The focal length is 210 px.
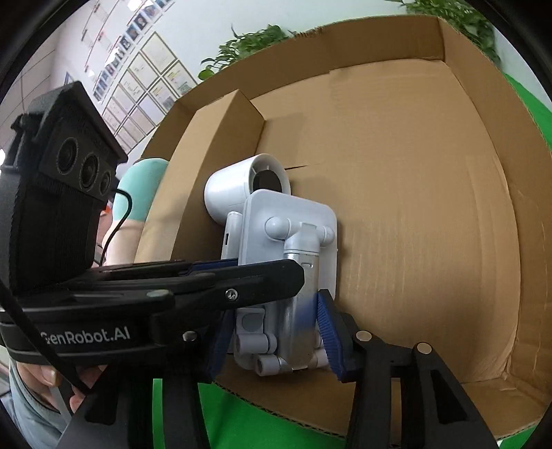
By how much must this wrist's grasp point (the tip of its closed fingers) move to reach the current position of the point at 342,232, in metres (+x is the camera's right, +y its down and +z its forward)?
(0.048, -0.042, 0.025)

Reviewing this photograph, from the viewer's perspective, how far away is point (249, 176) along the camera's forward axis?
0.481ft

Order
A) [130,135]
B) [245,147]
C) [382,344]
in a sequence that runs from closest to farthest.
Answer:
[382,344] → [245,147] → [130,135]

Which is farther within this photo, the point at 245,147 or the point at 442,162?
the point at 245,147

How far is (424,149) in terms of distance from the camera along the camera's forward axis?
0.133 metres

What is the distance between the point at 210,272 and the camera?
0.278 ft

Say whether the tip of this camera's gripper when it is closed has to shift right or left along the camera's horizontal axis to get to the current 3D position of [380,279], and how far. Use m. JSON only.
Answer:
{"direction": "right", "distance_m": 0.068}

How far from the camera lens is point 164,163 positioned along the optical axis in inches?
9.08

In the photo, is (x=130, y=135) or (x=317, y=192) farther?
(x=130, y=135)

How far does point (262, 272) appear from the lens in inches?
3.67

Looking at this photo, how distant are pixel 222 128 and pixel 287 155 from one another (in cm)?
7.4

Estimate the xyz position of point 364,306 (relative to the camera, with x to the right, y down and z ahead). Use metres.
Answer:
(0.059, 0.045, 0.129)

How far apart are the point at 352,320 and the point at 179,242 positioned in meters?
0.138

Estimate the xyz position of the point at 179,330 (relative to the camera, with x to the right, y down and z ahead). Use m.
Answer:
(-0.032, 0.030, 0.061)

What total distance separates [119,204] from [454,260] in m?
0.327

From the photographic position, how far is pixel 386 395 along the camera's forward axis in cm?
4.6

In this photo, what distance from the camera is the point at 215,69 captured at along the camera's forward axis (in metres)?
0.812

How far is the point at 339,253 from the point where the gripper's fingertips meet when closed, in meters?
0.056

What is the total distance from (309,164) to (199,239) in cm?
12.2

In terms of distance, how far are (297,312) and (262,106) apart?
29.3 centimetres

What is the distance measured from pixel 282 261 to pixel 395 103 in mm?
198

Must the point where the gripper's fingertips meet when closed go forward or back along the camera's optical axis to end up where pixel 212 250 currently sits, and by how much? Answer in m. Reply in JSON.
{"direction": "forward", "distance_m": 0.057}

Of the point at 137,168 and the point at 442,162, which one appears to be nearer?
the point at 442,162

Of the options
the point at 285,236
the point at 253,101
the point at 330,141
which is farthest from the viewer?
the point at 253,101

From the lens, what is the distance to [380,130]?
0.525 feet

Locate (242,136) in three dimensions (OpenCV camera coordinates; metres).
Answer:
(-0.039, -0.116, 0.220)

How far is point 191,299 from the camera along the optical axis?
7.0 centimetres
